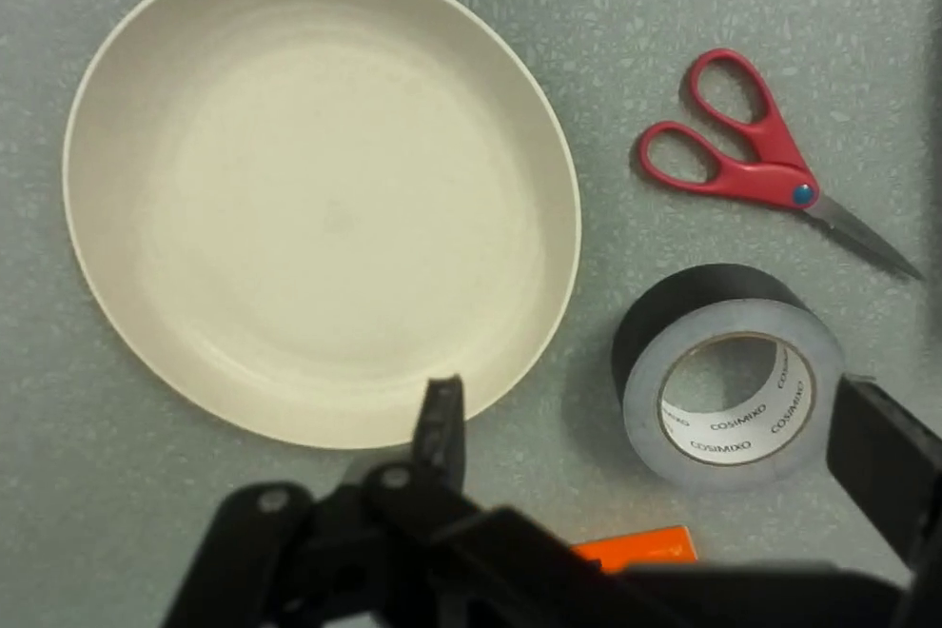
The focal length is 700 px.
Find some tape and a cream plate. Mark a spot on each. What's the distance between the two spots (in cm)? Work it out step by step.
Tape: pixel (720, 450), depth ≈ 39.0 cm
Cream plate: pixel (323, 193), depth ≈ 36.8 cm
Difference in the image plane ≈ 25.8 cm
Depth difference = 39.0 - 36.8 = 2.2 cm
Total distance = sqrt(difference in the image plane^2 + depth difference^2) = sqrt(25.8^2 + 2.2^2) = 25.9 cm
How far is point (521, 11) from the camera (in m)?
0.335
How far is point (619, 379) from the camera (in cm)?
37.9
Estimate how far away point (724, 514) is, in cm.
46.1
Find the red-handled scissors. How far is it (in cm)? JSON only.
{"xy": [771, 181], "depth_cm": 35.8}
